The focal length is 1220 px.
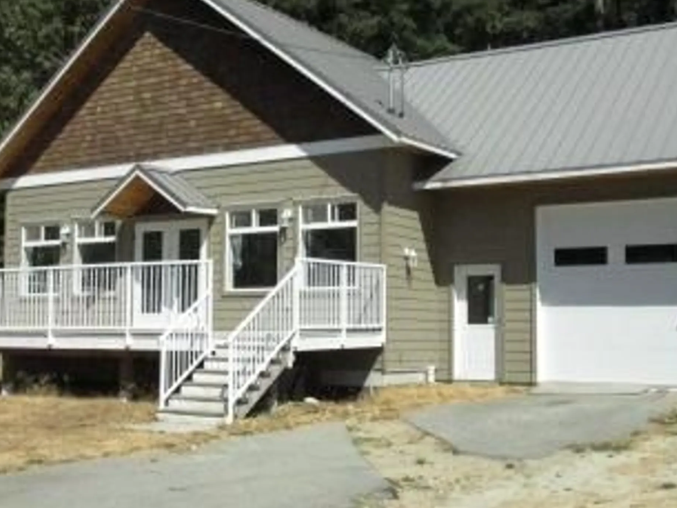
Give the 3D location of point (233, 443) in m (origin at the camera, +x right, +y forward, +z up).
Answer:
(-1.22, 14.11, -2.19)

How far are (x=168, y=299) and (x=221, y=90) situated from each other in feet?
14.5

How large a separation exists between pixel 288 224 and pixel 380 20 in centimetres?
1786

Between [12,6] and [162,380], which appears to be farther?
[12,6]

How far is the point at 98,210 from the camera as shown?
21.4m

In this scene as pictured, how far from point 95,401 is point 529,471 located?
987 cm

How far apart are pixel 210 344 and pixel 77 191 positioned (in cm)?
710

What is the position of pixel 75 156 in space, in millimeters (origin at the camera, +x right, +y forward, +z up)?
(-4995, 23121, 1856)

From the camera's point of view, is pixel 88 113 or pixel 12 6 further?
pixel 12 6

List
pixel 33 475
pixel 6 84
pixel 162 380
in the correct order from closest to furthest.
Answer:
pixel 33 475 → pixel 162 380 → pixel 6 84

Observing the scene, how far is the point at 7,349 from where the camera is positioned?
20537mm

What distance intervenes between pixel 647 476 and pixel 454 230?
9755 mm

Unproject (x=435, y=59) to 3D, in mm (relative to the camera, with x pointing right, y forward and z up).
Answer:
(2089, 26381, 4188)

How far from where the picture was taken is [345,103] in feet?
62.0

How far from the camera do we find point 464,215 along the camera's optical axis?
20324 mm

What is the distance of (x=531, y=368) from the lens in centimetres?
1939

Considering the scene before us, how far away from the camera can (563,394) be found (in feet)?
59.2

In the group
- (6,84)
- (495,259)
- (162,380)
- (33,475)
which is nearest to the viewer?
(33,475)

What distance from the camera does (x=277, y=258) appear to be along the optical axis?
20482 mm

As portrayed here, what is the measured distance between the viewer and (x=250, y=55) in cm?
2104

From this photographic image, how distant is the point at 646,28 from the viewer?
22414mm

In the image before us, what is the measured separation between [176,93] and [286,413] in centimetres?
737

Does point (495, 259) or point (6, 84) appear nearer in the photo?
point (495, 259)
